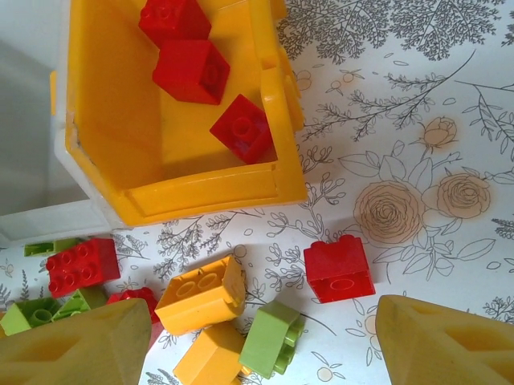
(1) Someone wants to drag the orange bin at pixel (143,144) to the red square plastic brick at pixel (336,266). Do they drag it right or left in the picture?
(A) right
(B) left
Solution: (A)
(2) In the photo, is the lime green lego at pixel (277,326) further right or further left than the orange bin at pixel (143,144)?
(A) right
(B) left
Solution: (A)
(3) Along the gripper's pointing axis, does a displacement of 9 cm bring the fingertips beyond the plane level with the lime green lego at pixel (277,326)?
(A) Yes
(B) No
Solution: (A)
(4) To put the lime green lego at pixel (277,326) at the orange bin at pixel (143,144), which way in the frame must it move? Select up or down.
(A) up
(B) down
Solution: (A)
(5) From what you can see on screen, is the orange bin at pixel (143,144) up or down from the red square plastic brick at pixel (336,266)?
(A) down
(B) up
Solution: (B)
